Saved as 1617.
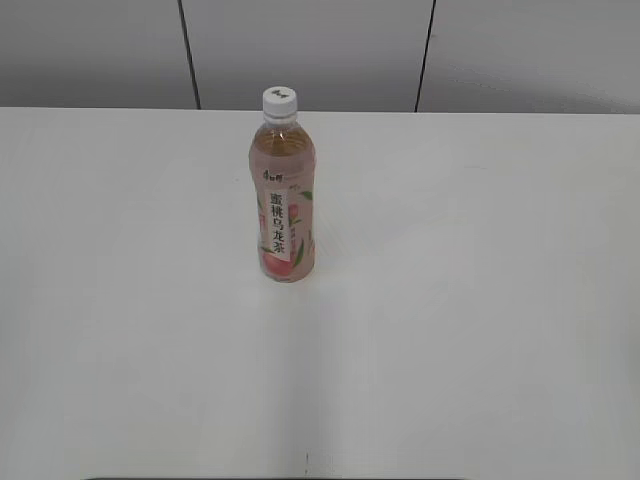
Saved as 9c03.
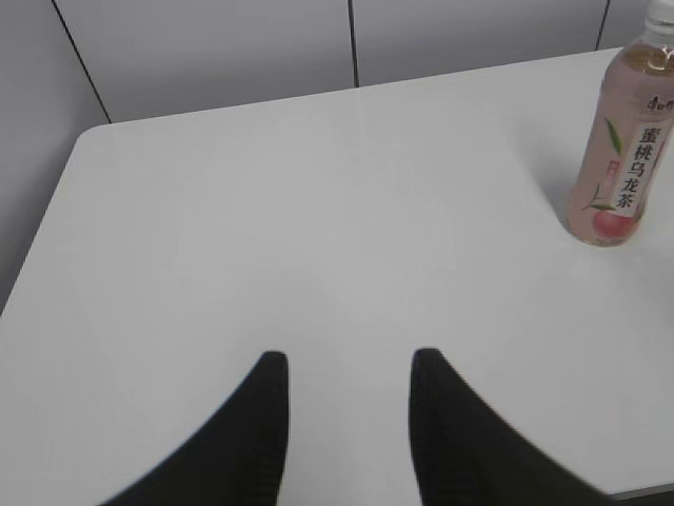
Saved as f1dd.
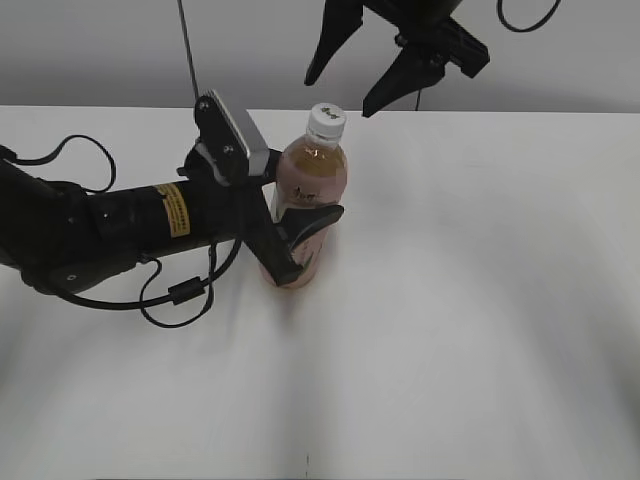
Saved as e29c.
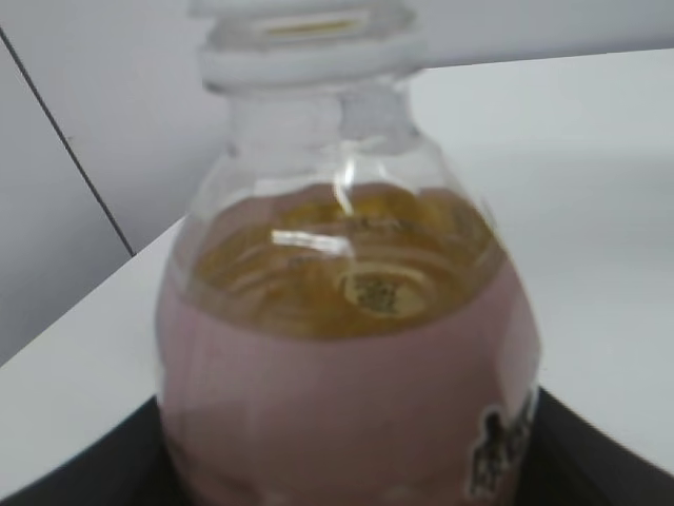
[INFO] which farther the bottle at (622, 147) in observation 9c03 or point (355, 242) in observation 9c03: point (355, 242) in observation 9c03
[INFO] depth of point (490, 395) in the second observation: 15.4 in
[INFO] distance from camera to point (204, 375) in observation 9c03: 16.9 in
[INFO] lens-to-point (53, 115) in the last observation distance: 18.0 in
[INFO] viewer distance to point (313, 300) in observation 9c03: 18.7 in
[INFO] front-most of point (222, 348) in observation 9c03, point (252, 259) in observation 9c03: point (222, 348) in observation 9c03
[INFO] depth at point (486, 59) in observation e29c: 24.4 in
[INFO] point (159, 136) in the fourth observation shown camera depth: 20.9 in
